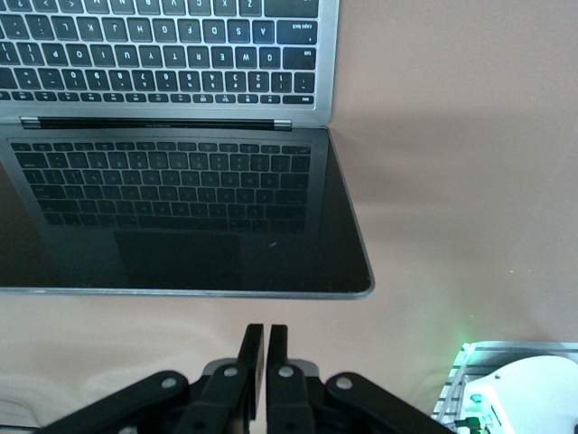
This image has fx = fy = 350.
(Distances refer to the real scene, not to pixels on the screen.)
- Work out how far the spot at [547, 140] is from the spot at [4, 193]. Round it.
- 0.43 meters
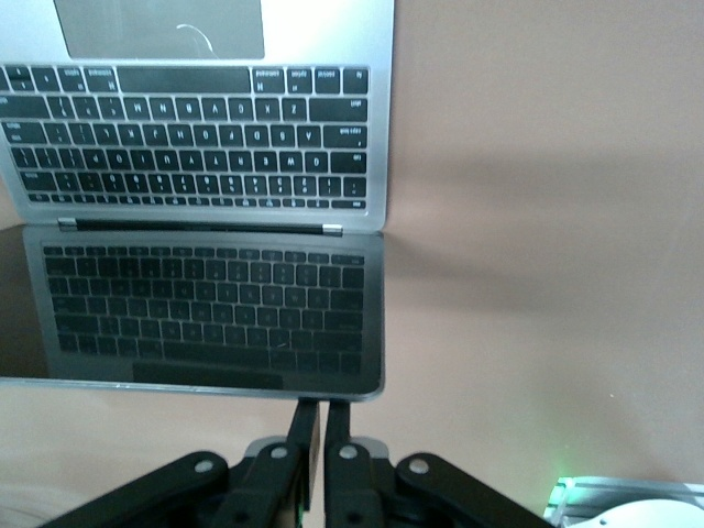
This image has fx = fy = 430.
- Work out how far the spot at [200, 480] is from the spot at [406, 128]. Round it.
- 0.27 meters
